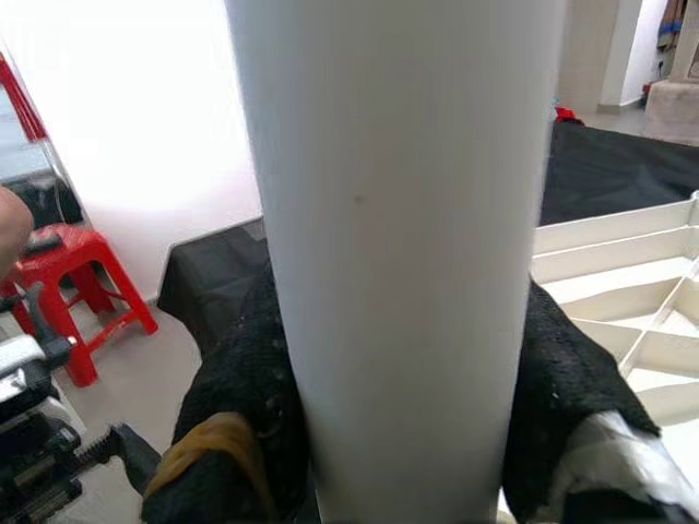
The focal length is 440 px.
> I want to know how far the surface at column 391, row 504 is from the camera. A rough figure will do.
Roughly 6 centimeters
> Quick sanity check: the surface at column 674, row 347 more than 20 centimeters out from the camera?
Yes
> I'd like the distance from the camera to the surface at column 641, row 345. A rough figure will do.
Roughly 32 centimeters
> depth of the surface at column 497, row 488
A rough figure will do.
Roughly 7 centimeters
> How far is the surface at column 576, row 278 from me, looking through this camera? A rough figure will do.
Roughly 42 centimeters
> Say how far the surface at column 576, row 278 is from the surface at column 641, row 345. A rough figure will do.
Roughly 12 centimeters
